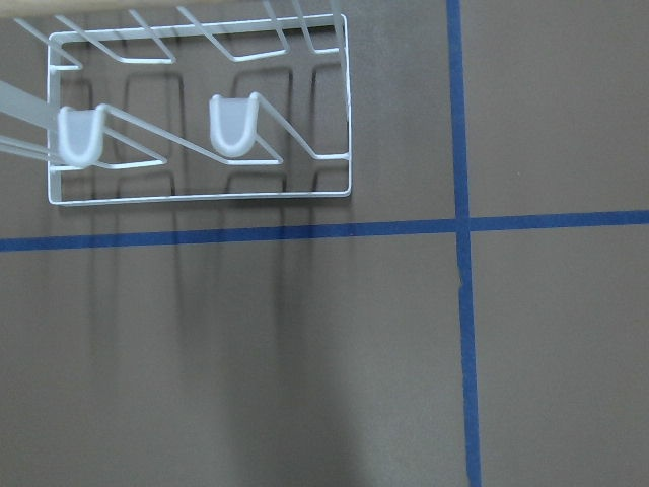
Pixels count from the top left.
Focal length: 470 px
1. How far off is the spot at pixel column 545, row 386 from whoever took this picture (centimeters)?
approx. 33.5 centimeters
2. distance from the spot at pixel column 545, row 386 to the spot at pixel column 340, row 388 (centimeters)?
approx. 14.7 centimeters
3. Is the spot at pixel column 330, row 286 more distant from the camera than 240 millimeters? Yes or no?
yes
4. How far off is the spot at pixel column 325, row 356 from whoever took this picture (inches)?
approx. 13.7 inches
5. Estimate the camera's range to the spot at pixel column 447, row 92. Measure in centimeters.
approx. 34.7 centimeters
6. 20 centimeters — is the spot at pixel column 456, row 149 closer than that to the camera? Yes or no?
no
